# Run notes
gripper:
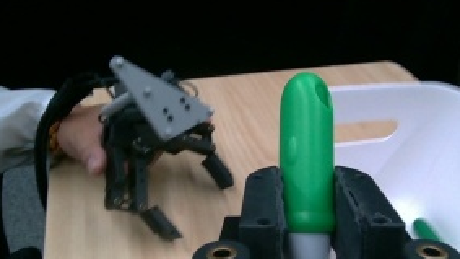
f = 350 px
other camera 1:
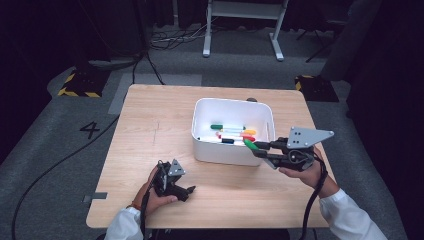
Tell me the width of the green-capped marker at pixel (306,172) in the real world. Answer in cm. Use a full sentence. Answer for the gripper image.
The green-capped marker at pixel (306,172) is approximately 1.7cm in width.
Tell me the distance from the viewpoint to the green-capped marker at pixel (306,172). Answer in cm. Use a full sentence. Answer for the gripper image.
The distance from the camera to the green-capped marker at pixel (306,172) is 10.2cm.
